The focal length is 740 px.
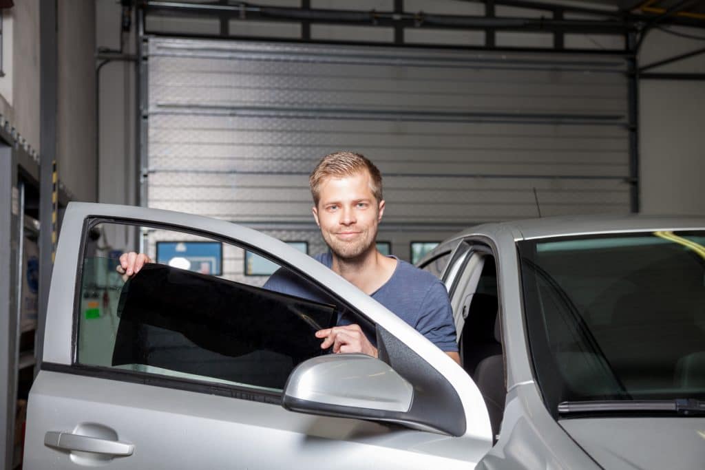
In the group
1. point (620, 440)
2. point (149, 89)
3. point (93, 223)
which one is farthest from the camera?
point (149, 89)

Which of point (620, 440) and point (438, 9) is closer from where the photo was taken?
point (620, 440)

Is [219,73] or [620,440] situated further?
[219,73]

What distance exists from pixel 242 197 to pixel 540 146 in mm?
4407

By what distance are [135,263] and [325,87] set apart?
8805 millimetres

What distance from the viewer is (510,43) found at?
11016mm

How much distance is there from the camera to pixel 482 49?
35.5 feet

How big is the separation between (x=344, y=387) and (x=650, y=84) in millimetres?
11348

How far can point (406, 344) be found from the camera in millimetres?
1574

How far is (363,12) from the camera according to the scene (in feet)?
34.2

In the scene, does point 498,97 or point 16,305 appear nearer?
point 16,305

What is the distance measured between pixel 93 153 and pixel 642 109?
8.05m

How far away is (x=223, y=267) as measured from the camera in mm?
5145

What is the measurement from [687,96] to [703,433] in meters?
11.4

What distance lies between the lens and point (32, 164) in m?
4.61

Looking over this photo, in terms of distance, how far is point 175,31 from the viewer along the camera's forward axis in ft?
33.2

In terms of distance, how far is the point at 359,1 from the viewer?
1070cm

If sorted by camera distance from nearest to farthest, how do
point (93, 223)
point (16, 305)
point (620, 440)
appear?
point (620, 440) → point (93, 223) → point (16, 305)

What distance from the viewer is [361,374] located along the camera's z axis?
4.58 feet

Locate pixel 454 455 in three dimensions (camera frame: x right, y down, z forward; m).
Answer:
(0.21, 0.45, 1.49)

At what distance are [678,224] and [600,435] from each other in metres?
0.99

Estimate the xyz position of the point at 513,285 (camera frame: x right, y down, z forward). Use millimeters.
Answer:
(423, 134, 1927)

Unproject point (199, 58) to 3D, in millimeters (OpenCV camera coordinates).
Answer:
(-2095, -2410, 10055)
